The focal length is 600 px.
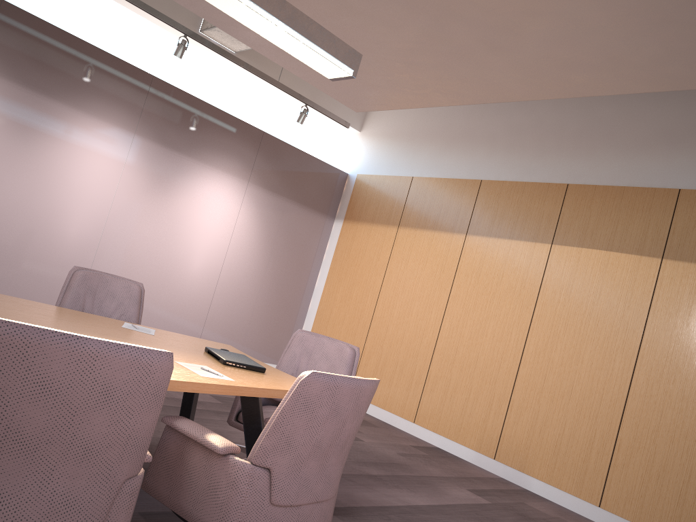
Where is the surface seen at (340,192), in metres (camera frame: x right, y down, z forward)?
(-0.11, -1.00, 8.73)

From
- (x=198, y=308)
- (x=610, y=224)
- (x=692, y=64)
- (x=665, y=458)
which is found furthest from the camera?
(x=198, y=308)

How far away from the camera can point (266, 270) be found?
8074mm

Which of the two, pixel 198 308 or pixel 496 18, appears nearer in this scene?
pixel 496 18

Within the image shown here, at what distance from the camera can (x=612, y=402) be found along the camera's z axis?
537 cm

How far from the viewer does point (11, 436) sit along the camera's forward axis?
135cm

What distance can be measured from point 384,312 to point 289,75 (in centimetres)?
333

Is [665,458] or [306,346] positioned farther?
[665,458]

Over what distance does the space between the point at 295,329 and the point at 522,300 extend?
3.47 meters

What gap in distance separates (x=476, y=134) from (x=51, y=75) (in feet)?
15.4

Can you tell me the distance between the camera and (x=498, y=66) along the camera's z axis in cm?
424

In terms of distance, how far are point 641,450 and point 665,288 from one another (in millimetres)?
1409

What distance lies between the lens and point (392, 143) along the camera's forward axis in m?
8.29

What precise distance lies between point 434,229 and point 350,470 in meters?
3.57

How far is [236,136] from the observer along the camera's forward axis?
7.50 meters

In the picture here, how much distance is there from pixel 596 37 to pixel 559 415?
11.6 ft

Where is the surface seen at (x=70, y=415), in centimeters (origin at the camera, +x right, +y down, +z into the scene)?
(-64, 36, 140)

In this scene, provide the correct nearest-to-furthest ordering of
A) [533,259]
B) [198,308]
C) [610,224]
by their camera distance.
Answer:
[610,224]
[533,259]
[198,308]

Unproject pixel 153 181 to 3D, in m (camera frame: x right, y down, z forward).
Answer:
(-2.22, -0.90, 6.87)

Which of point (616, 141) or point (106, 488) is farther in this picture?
point (616, 141)

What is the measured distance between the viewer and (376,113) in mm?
8702

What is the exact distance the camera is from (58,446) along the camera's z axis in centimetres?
140

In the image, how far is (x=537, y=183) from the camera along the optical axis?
6.49 meters
